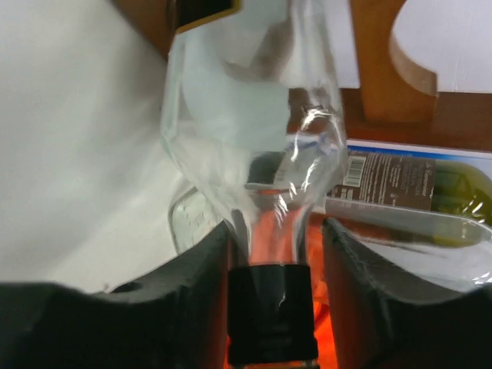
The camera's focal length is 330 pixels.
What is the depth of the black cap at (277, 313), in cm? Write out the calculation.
Actual span ~ 2.9 cm
Edge pixels: (228, 316), (312, 311)
Span in pixels = sqrt((312 - 228)**2 + (316 - 311)**2) = 84 px
Distance from the camera = focal length * actual span / span in pixels = 330 * 2.9 / 84 = 11.4 cm
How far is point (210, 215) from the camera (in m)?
0.259
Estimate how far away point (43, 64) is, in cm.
13.6
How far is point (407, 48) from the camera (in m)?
0.438
